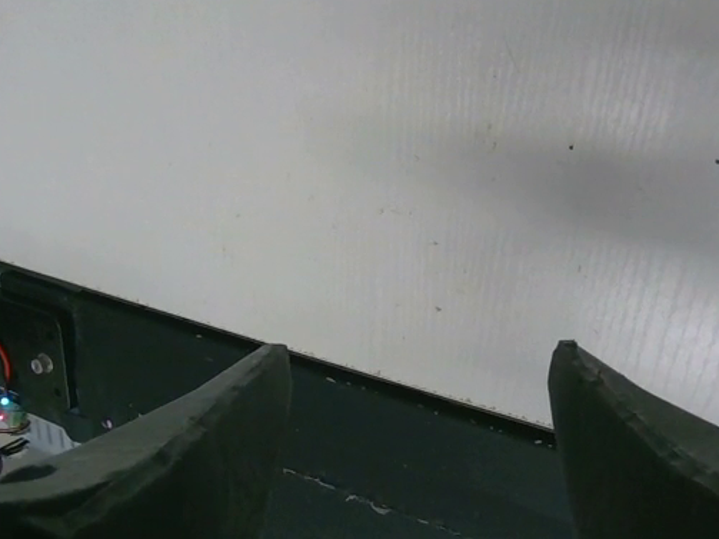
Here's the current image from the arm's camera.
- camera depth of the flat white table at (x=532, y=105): 23 cm
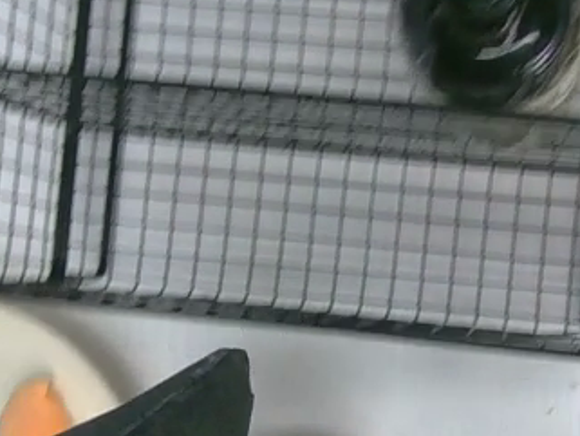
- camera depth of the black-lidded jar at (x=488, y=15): 23 cm
